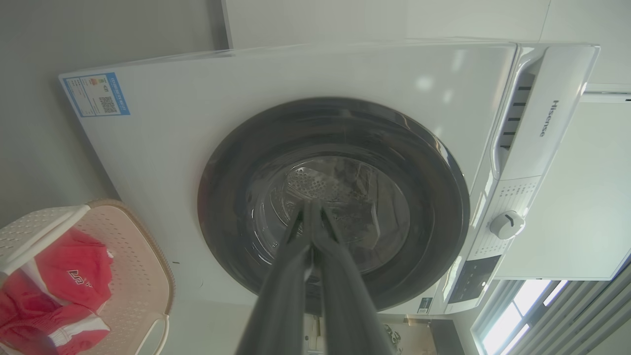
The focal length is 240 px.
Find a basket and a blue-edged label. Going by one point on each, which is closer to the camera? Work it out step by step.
Basket: pixel (136, 307), depth ≈ 49.7 cm
Blue-edged label: pixel (95, 90), depth ≈ 39.6 cm
Comparison: 39.6 < 49.7
Closer to the camera: blue-edged label
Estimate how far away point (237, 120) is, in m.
0.393
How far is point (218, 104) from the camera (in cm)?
38.5
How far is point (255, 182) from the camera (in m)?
0.427
